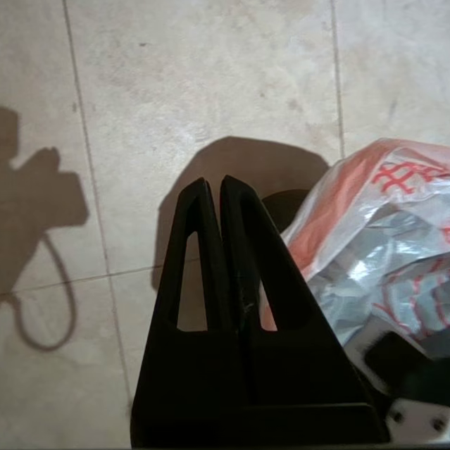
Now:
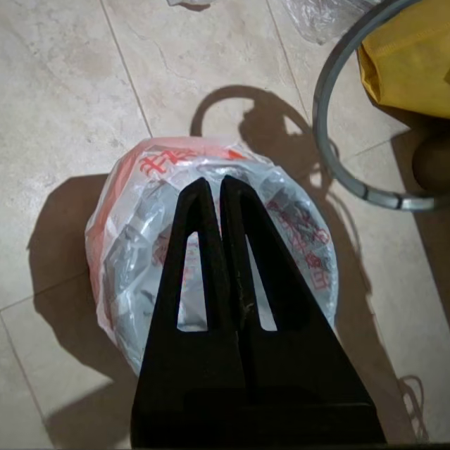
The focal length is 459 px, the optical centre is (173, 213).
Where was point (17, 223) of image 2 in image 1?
[153, 178]
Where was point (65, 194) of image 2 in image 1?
[217, 155]
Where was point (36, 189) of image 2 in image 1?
[184, 142]
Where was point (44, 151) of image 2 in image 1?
[205, 97]
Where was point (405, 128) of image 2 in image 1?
out of view
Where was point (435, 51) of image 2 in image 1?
out of view
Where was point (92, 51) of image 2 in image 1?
out of view
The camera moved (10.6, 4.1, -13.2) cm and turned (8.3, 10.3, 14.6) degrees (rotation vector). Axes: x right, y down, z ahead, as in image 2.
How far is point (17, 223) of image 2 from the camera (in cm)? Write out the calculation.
In image 1: (153, 178)
Lens distortion: small
With the camera's turn undone = (153, 178) rotated by (-8.3, -10.3, -14.6) degrees = (70, 261)
Parallax in x = 70 - 17 = 53 px
Pixels from centre = 70 - 173 = -103 px
Depth = (focal length * move right - pixels from centre * move ahead) / parallax = (459 * 10.6 - (-103) * (-13.2)) / 53 = (4865.4 - 1359.6) / 53 = 3505.8 / 53 = 66.1 cm
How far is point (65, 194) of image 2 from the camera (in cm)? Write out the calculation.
In image 1: (217, 155)
Lens distortion: small
With the camera's turn undone = (217, 155) rotated by (-8.3, -10.3, -14.6) degrees = (127, 223)
Parallax in x = 127 - 65 = 62 px
Pixels from centre = 127 - 173 = -46 px
Depth = (focal length * move right - pixels from centre * move ahead) / parallax = (459 * 10.6 - (-46) * (-13.2)) / 62 = (4865.4 - 607.2) / 62 = 4258.2 / 62 = 68.7 cm
